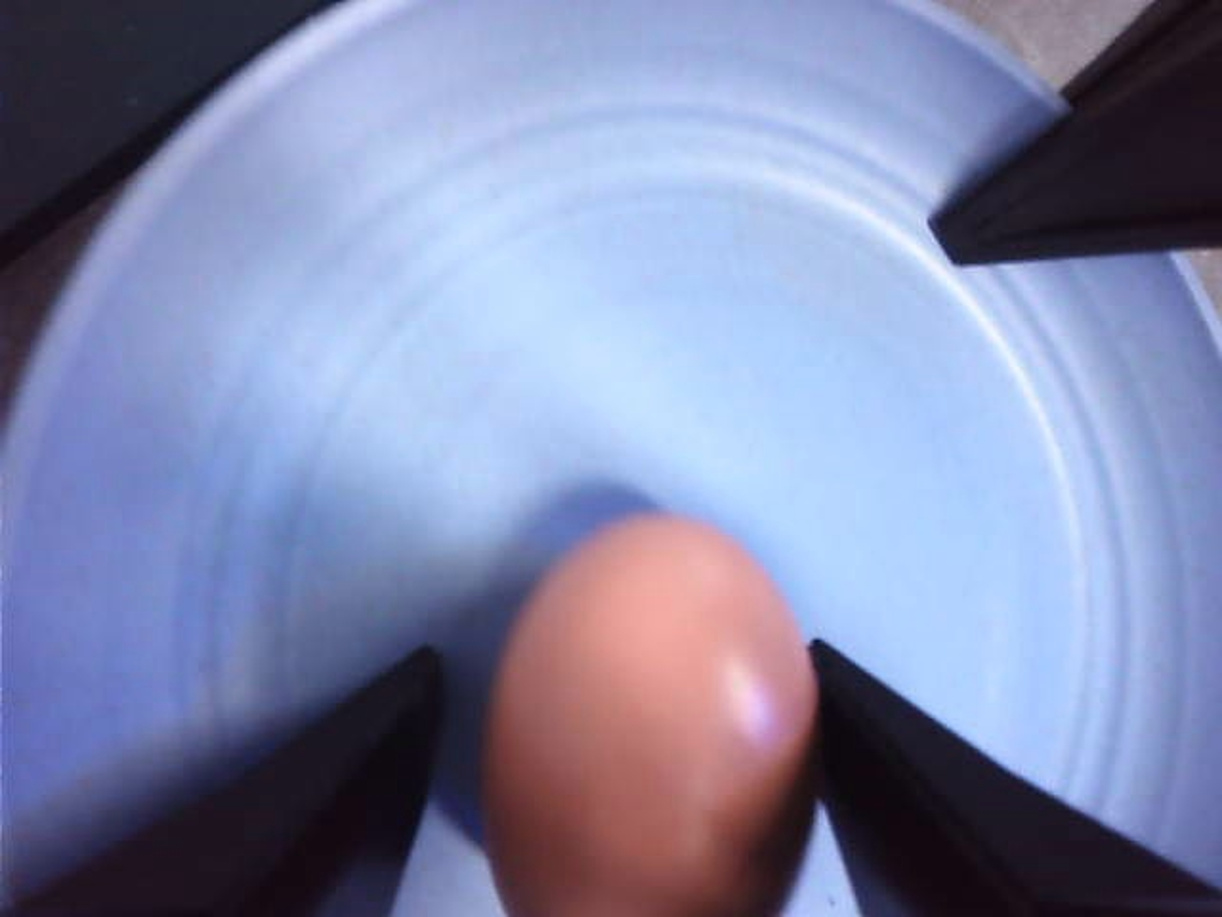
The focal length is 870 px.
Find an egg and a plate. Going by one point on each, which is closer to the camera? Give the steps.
Egg: pixel (652, 725), depth ≈ 9.8 cm
Plate: pixel (485, 277), depth ≈ 13.7 cm
Comparison: 9.8 < 13.7
Closer to the camera: egg
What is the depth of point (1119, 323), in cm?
16.5
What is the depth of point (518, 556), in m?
0.136
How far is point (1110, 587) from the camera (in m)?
0.169
